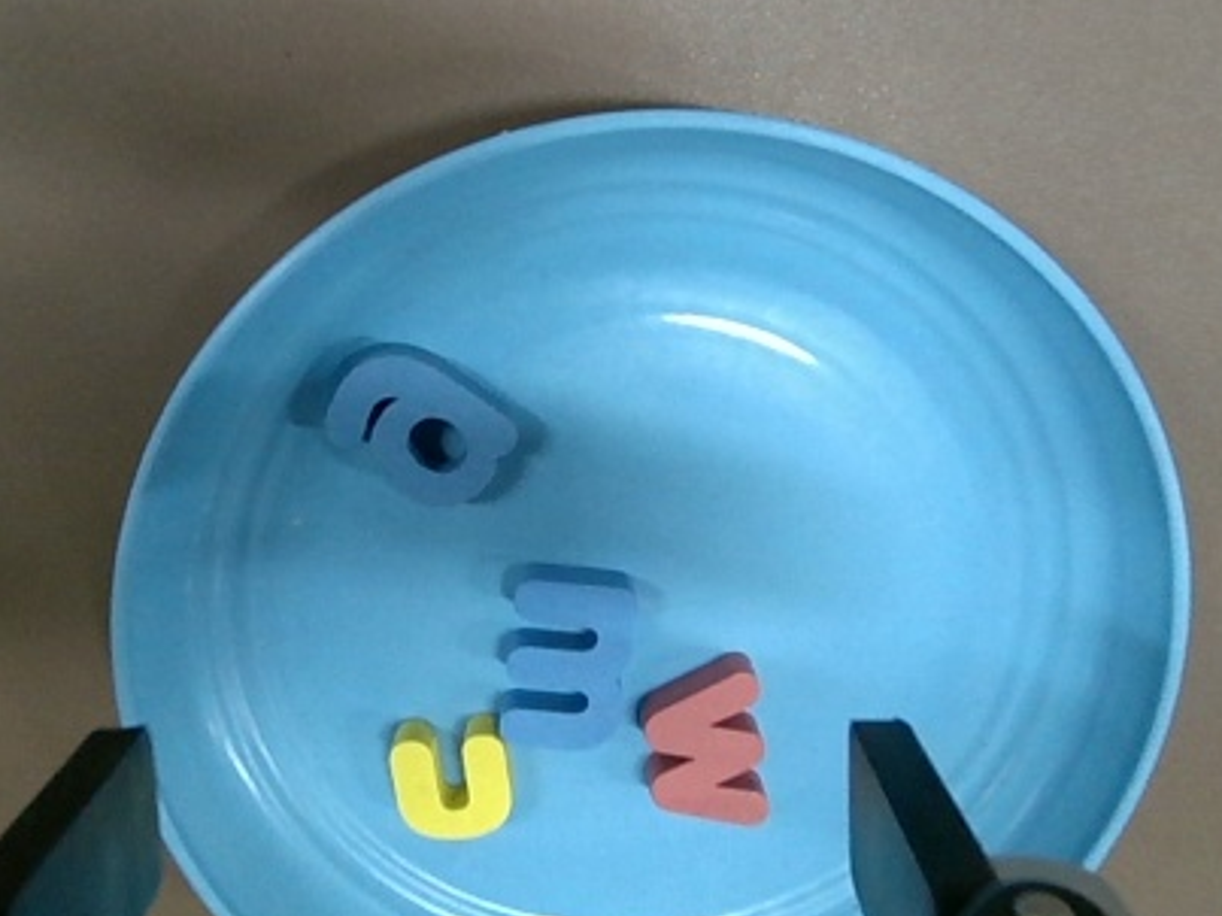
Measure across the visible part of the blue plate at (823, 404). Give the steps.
True size ≈ 19.1 cm
Opposite edges: (119, 573), (1187, 573)
Size in the image = 1187 - 119 = 1068 px
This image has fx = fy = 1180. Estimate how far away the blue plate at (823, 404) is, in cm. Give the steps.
Distance = focal length * true size / size in the image = 1180 * 19.1 / 1068 = 21.1 cm
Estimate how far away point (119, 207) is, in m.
0.215
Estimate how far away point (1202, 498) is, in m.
0.238
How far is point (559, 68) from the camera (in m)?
0.214
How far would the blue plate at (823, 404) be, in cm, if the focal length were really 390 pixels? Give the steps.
Distance = focal length * true size / size in the image = 390 * 19.1 / 1068 = 7.0 cm
